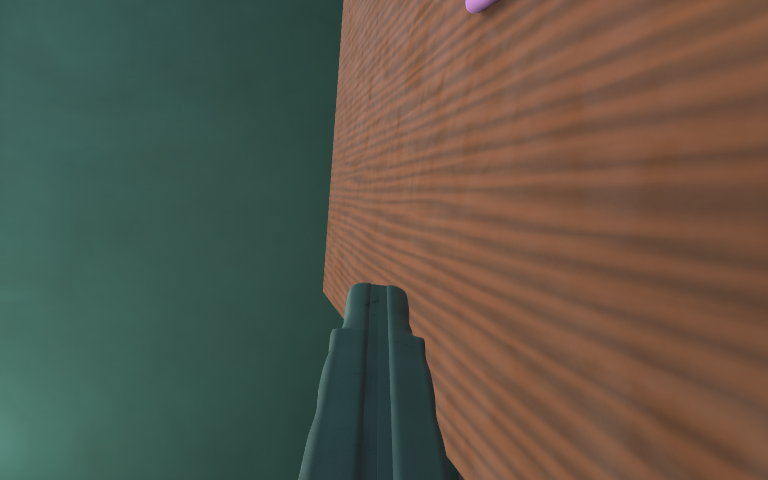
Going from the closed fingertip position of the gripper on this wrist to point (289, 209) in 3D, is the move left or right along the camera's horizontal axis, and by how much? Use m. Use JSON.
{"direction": "left", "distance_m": 0.344}

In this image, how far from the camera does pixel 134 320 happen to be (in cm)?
147.9

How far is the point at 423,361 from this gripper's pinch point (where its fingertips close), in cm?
5.3

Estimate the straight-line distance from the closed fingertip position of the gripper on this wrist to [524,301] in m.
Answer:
0.07

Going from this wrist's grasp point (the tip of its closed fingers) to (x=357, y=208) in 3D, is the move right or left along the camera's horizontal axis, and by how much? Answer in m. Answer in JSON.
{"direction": "left", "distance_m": 0.032}

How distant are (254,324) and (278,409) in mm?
337

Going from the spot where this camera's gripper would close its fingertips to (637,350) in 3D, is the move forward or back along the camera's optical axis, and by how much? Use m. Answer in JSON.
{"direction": "back", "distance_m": 0.030}

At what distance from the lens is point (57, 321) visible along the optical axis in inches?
55.88

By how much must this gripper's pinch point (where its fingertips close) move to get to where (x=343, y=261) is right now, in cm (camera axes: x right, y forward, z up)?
(-5.7, 47.5, -0.7)

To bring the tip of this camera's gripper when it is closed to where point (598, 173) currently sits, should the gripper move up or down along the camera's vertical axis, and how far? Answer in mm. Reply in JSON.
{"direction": "up", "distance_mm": 49}

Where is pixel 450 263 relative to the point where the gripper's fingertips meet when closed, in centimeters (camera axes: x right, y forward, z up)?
(4.5, 10.9, 1.0)

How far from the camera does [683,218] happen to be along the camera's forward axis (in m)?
0.12

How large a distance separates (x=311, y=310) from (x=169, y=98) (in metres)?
0.89

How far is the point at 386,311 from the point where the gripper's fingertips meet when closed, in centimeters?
2.4

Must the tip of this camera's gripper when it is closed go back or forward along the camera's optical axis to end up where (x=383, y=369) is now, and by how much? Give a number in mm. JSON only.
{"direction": "back", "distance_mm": 56}

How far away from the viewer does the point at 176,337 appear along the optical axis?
151.7cm

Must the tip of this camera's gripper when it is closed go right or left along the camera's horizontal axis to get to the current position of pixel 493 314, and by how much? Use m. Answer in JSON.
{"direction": "right", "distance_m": 0.059}

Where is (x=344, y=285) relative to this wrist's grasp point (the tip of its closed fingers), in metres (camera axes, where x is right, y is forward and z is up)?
(-0.054, 0.455, -0.041)

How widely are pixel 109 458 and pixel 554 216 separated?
181.1 centimetres

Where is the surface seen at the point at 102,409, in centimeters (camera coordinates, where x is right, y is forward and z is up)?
(-95.2, 146.8, -57.3)
